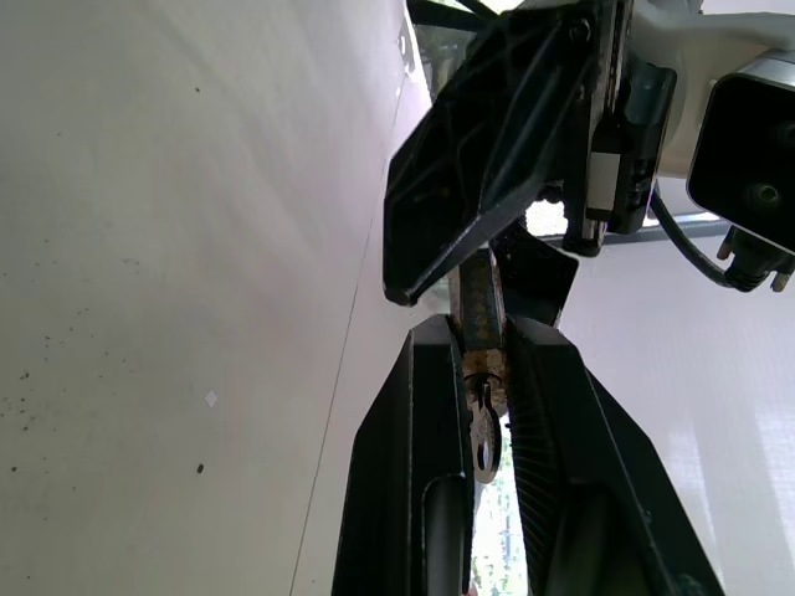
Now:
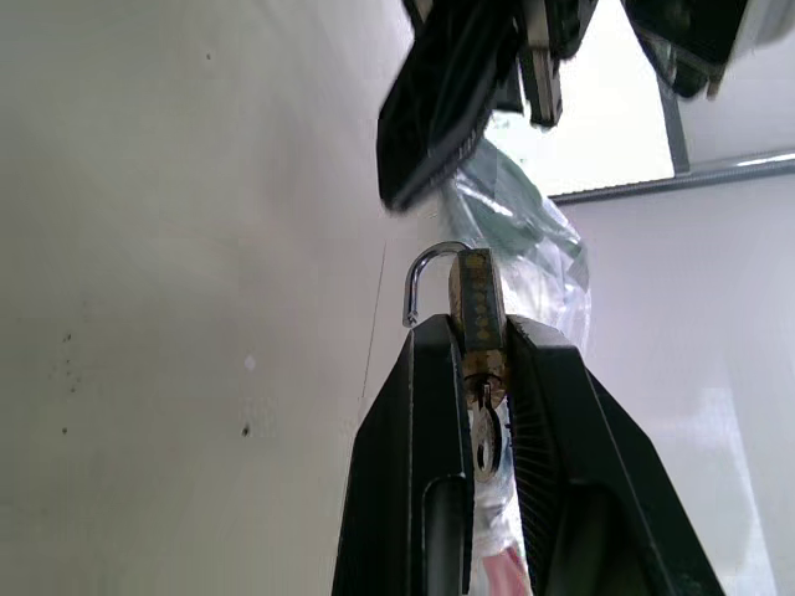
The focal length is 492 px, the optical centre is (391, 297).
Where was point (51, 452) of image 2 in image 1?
out of view
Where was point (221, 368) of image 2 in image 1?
[182, 402]
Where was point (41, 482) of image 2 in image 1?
out of view
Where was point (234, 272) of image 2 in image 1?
[201, 310]
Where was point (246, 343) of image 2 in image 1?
[209, 379]
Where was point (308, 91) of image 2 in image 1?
[287, 138]
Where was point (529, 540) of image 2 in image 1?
on the gripper
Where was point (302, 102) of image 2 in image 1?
[280, 149]
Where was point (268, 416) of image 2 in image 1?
[227, 451]
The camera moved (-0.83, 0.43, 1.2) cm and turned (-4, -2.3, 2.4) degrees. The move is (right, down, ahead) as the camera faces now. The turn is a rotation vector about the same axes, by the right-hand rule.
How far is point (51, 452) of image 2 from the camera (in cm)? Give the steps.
In image 1: out of view, so can't triangulate
Depth by eye ≈ 12.0 cm
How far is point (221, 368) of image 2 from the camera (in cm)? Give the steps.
In image 1: (182, 402)
Lens distortion: small
Without the rotation = (182, 402) rotated by (4, 2.3, -2.4) degrees = (211, 373)
Shift in x = 211 - 221 = -10 px
Pixels from centre = 211 - 391 = -180 px
Depth = (focal length * move right - pixels from centre * move ahead) / shift = (492 * (-0.83) - (-180) * 1.2) / (-10) = (-408.36 - (-216)) / (-10) = -192.36 / (-10) = 19.2 cm
